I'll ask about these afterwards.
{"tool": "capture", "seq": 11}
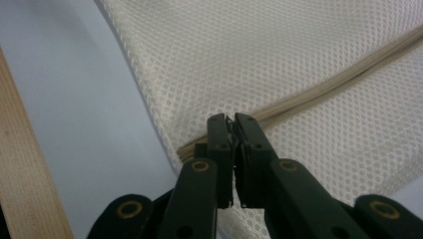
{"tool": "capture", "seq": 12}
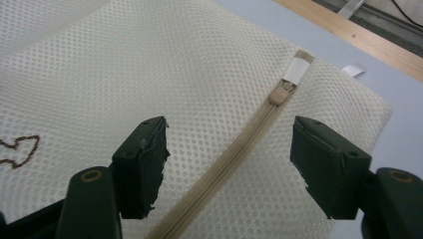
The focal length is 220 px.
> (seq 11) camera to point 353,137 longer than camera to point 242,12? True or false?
False
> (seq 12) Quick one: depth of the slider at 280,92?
~0.158 metres
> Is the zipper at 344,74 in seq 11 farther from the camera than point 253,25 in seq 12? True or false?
False
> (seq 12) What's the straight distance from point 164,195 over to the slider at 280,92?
~0.106 metres
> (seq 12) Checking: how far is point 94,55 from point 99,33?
~0.024 metres
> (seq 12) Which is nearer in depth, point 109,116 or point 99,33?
Point 109,116
